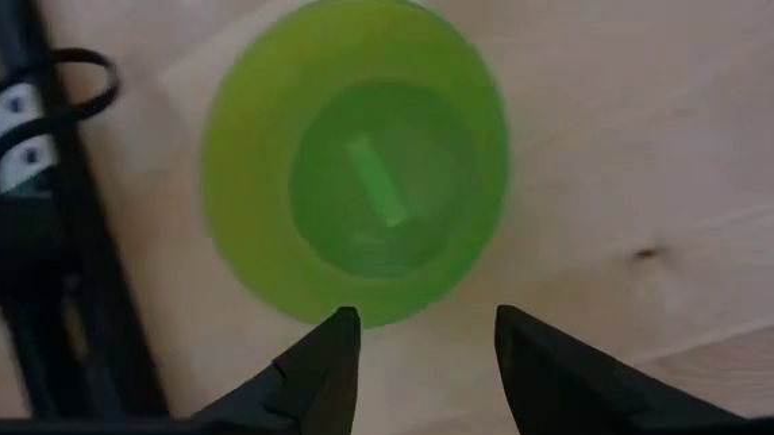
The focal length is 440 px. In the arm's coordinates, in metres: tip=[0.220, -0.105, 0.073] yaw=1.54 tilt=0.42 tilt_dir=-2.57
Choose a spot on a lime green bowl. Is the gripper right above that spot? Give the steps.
Lime green bowl: at (357, 161)
Spot straight below the gripper: (459, 289)
Error right in the image ≈ -0.045 m
Error up in the image ≈ 0.058 m
Image right, in the arm's axes = (cos(yaw), sin(yaw)) = (cos(1.54), sin(1.54)) = (0.031, 1.000)
Image up, in the arm's axes = (-sin(yaw), cos(yaw)) = (-1.000, 0.031)
Move = error right · image right + error up · image up = -0.045 · (0.031, 1.000) + 0.058 · (-1.000, 0.031) = (-0.059, -0.043) m
Target = tip + move = (0.220, -0.105) + (-0.059, -0.043) = (0.161, -0.148) m
Distance to move = √((-0.059)² + (-0.043)²) = 0.073 m
Lined up (within 0.02 m)? 0.073 ≥ 0.02, so no
